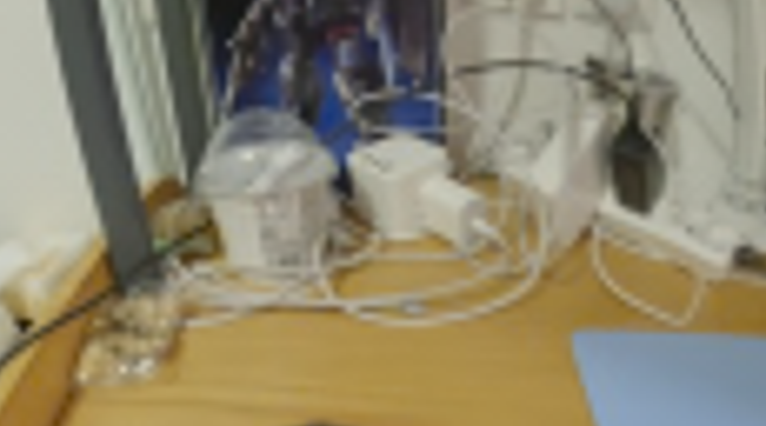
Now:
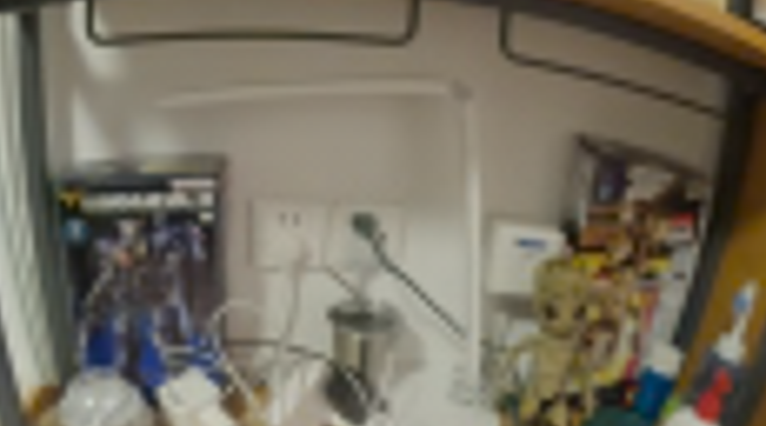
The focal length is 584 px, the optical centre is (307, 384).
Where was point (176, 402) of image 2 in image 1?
[381, 168]
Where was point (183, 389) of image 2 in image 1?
[388, 153]
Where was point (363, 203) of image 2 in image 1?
out of view
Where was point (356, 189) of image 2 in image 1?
out of view
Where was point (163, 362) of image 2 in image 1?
[351, 121]
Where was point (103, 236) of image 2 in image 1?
out of view
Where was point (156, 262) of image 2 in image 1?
out of view
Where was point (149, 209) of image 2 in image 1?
out of view
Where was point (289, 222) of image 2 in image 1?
out of view
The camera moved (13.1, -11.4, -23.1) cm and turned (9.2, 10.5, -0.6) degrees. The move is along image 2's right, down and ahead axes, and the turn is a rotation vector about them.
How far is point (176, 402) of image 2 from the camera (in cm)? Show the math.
In image 1: (381, 168)
Lens distortion: too large to triangulate
Depth by eye ~ 66.7 cm
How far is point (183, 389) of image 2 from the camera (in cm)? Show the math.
In image 1: (388, 153)
Lens distortion: too large to triangulate
Depth by eye ~ 68.0 cm
